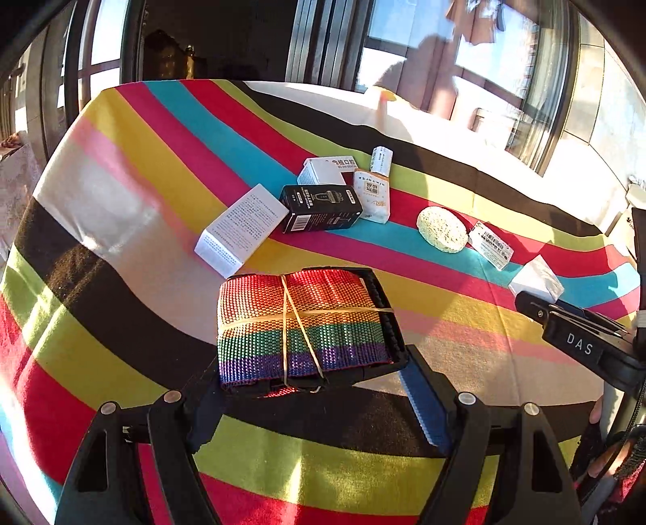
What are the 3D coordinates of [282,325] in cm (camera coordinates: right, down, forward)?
(-1.5, 1.8, 9.7)

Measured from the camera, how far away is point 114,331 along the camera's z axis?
12.0 centimetres

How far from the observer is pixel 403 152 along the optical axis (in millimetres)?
333

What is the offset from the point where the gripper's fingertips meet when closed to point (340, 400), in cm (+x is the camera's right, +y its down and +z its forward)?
(1.4, 4.3, 1.7)

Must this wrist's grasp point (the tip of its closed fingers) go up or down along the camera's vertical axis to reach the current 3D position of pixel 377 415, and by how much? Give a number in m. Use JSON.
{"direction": "down", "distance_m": 0.054}

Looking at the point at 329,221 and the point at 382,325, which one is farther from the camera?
the point at 329,221

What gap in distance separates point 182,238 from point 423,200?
1.058 ft

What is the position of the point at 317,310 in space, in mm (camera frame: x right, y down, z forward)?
(-1, 13, 103)

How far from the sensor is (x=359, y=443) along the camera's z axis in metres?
0.128

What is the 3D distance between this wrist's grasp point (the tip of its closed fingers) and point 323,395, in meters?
0.044

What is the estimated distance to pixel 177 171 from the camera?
186 mm

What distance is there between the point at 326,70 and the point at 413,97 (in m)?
0.265

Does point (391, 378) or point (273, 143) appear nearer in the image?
point (391, 378)

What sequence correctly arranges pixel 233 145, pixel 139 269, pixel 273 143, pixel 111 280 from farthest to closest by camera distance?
pixel 273 143 > pixel 233 145 > pixel 139 269 > pixel 111 280

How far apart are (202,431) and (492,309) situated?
28.9cm

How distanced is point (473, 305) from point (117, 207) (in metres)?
0.345

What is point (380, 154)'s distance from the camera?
0.317m

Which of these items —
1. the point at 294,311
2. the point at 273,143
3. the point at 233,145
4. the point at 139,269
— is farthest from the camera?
the point at 273,143

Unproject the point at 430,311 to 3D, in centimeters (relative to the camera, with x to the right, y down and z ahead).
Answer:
(10.4, 3.0, 21.6)

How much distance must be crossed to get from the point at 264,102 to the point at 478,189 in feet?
1.245

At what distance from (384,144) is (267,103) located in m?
0.202

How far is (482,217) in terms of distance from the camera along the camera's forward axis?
0.336 m

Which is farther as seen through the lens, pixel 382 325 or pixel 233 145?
pixel 233 145

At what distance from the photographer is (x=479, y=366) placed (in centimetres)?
17.7

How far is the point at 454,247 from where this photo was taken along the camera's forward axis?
0.946 feet

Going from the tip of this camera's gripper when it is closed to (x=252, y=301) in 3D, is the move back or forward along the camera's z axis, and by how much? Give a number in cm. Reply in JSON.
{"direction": "back", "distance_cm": 2.8}

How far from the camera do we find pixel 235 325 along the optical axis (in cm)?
9.6
